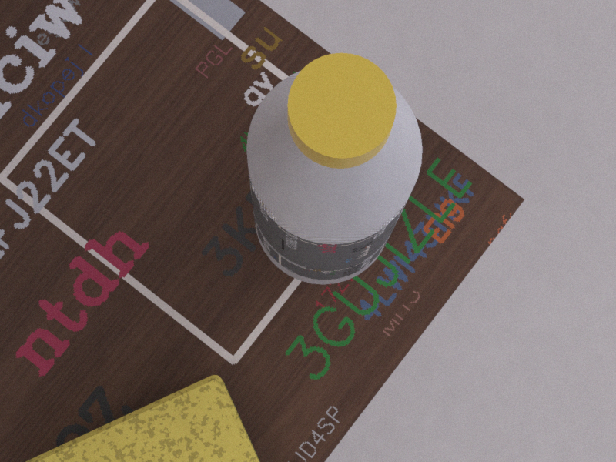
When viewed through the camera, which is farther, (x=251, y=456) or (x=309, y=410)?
(x=309, y=410)

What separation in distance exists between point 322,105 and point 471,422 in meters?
1.060

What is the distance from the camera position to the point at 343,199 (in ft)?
1.260

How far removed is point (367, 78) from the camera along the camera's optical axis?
0.356m

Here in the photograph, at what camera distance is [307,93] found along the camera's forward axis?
35.4cm

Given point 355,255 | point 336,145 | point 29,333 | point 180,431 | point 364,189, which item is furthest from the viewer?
point 29,333

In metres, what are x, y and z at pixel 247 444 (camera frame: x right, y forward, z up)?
(-0.023, 0.480, -0.080)

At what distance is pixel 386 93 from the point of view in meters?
0.355

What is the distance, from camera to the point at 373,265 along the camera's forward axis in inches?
20.46

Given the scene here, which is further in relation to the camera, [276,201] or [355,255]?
[355,255]

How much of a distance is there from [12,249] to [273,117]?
17.4 cm

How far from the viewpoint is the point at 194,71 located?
532 millimetres

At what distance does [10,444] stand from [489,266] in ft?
3.120

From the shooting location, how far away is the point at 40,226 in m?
0.520

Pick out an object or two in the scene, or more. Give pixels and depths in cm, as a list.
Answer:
- bottle (331, 167): 36.4 cm

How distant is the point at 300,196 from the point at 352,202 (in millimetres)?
16

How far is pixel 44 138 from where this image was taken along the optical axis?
52.6 cm

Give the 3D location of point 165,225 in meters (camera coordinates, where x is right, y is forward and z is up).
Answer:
(-0.058, 0.521, 0.002)
